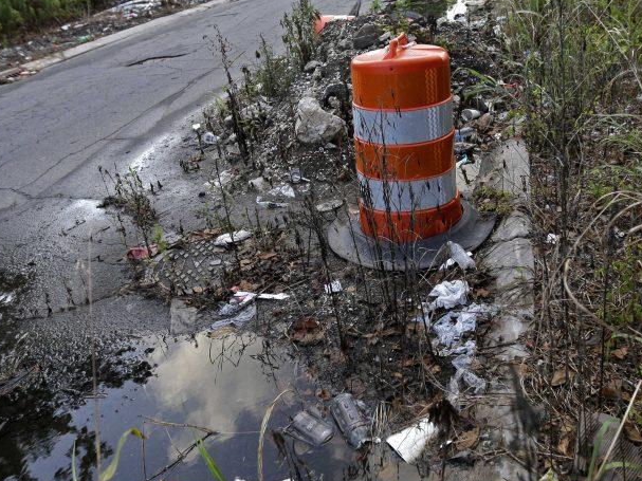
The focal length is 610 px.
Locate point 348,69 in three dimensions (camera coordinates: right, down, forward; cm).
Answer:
(27, -162, 568)

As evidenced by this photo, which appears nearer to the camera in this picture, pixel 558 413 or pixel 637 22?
pixel 558 413

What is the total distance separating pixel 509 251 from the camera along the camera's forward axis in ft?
10.2

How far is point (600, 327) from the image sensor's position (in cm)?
225

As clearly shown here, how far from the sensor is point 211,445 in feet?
8.36

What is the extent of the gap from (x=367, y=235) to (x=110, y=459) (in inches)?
66.6

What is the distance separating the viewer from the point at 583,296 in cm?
242

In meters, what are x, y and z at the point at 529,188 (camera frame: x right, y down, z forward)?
(1.19, -0.30, 3.38)

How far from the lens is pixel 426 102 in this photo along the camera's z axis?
3.00 meters

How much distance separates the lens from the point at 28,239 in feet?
14.3

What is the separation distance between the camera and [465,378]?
2.51m

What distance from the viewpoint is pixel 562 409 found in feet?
6.98

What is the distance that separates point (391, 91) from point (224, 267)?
144 cm

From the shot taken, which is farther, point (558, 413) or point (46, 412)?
point (46, 412)

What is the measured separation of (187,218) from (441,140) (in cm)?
202

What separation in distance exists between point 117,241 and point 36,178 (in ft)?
5.22

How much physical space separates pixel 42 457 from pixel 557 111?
2.75 m

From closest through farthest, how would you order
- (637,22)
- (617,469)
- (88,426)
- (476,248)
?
(617,469) < (88,426) < (476,248) < (637,22)

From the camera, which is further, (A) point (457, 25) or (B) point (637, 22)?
(A) point (457, 25)

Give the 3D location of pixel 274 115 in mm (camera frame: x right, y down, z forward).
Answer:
(-406, -1137, 5538)

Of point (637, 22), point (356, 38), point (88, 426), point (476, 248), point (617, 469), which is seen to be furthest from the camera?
point (356, 38)

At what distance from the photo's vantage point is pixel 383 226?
11.1ft

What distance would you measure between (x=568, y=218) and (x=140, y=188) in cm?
315
